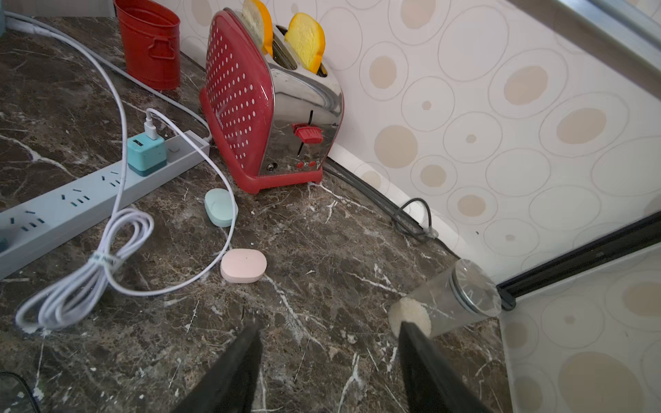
If the end effector should aim straight at the toaster seen at (243, 108), what in-plane move is needed, in cm? Number only. Positive means left and up. -> [13.1, 5.5]
gripper has to go left to reach the green case seen at (221, 208)? -> yep
How should I move, left or right, to get my gripper in line with the jar seen at (450, 300)? -> right
Determine the left-right offset of the pink case seen at (244, 264) from the fingertips. (in cm) Number only. Count left as positive. -> 11.7
Looking down the gripper's axis, how far ahead of the tips is the toaster seen at (243, 108), in cm? Number only. -> 30.1
